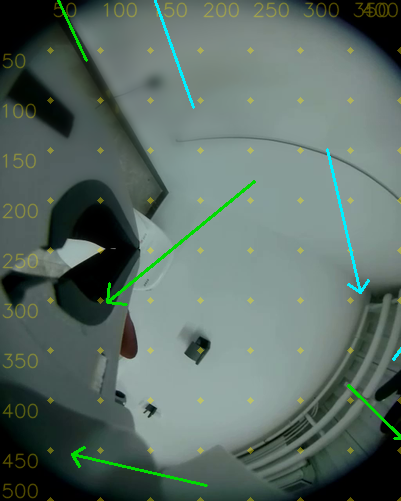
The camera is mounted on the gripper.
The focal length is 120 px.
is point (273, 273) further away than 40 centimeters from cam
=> yes
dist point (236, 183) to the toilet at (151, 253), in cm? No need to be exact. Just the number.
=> 69
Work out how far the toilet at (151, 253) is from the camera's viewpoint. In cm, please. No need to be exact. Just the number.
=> 68
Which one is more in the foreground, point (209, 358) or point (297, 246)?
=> point (209, 358)
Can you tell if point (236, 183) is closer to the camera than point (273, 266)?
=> yes
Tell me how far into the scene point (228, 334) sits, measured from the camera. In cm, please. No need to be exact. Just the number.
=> 78
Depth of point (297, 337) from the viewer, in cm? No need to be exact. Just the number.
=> 68
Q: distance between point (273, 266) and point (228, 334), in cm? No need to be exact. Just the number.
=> 64
